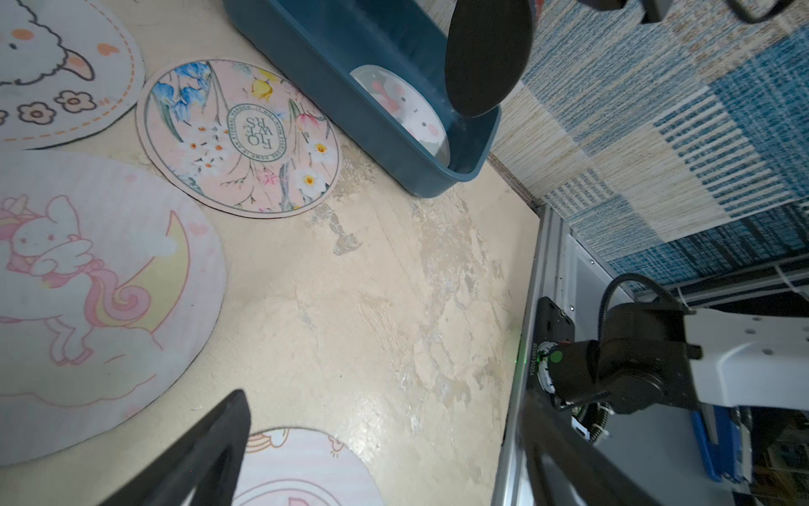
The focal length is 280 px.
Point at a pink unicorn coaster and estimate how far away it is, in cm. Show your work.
Position in the image: (113, 262)
Endpoints: (112, 160), (112, 426)
Size in the image = 426 - 160 = 266 px
Actual size ≈ 16.7 cm
Depth = focal length · actual size / size in the image = 280 · 16.7 / 266 = 17.6 cm
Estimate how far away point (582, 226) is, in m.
0.541
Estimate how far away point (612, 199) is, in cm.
48.6
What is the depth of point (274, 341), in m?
0.218
